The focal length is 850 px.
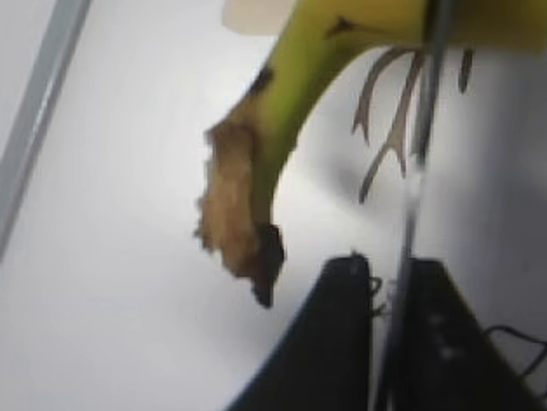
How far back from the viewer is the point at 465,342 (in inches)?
3.69

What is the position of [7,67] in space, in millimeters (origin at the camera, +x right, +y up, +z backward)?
(-65, 34, -216)

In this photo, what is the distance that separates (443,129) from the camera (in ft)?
0.626

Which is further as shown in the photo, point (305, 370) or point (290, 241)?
point (290, 241)

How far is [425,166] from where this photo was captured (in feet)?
0.630

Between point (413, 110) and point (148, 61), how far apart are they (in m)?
0.065

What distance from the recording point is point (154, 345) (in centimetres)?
21.1

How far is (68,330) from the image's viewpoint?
0.216 meters

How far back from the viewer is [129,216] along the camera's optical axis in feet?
0.690

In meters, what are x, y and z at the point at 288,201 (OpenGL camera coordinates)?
(0.003, 0.001, -0.201)

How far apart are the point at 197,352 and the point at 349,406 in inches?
5.04

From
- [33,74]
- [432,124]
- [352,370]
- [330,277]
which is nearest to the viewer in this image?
[352,370]

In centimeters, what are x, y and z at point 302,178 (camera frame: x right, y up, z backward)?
(0.7, 0.6, -20.0)

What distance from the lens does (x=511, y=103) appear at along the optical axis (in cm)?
18.7

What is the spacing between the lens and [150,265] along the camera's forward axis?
0.210m

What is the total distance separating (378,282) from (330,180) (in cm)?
9.0

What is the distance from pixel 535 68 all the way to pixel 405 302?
0.101 m

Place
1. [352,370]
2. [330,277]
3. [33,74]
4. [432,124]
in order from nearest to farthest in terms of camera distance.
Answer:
[352,370] < [330,277] < [432,124] < [33,74]

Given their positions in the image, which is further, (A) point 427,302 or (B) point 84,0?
(B) point 84,0

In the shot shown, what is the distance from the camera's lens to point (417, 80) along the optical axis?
0.191 metres

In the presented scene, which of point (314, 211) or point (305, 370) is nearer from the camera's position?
point (305, 370)

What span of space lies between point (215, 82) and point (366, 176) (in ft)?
0.139

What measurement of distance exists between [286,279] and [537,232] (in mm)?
58
